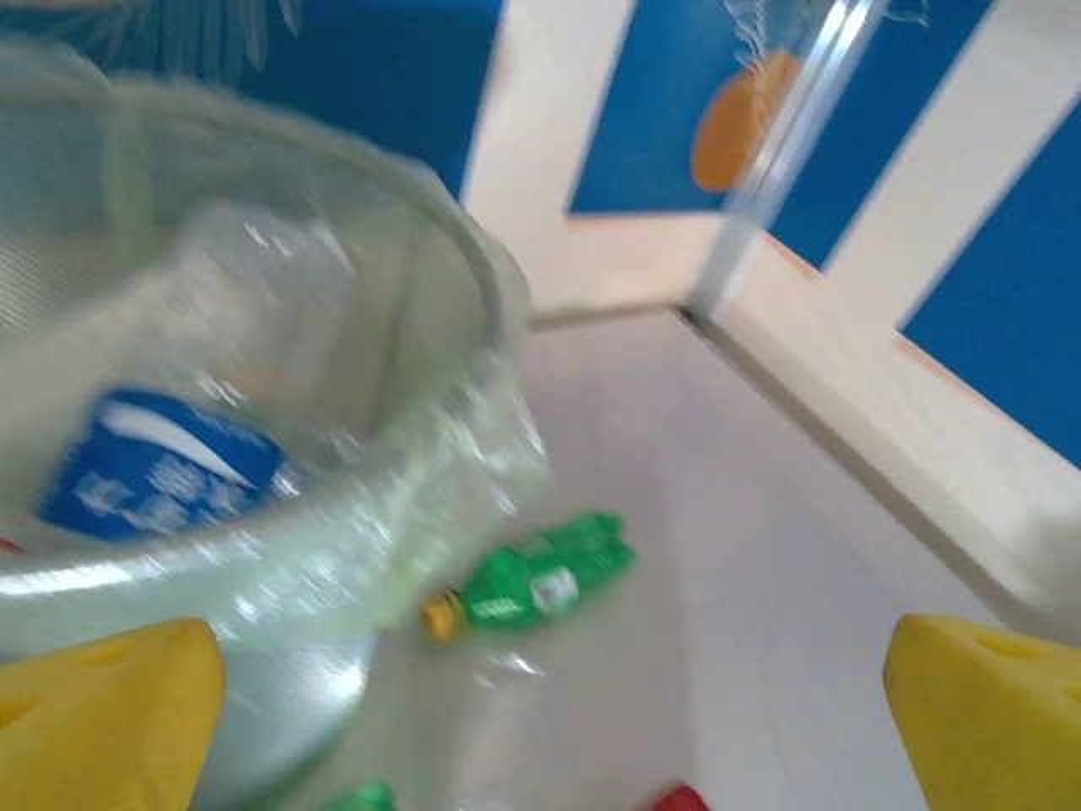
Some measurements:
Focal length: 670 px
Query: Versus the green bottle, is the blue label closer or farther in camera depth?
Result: Closer
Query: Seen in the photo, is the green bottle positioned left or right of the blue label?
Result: Right
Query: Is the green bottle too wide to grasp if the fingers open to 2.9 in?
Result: No
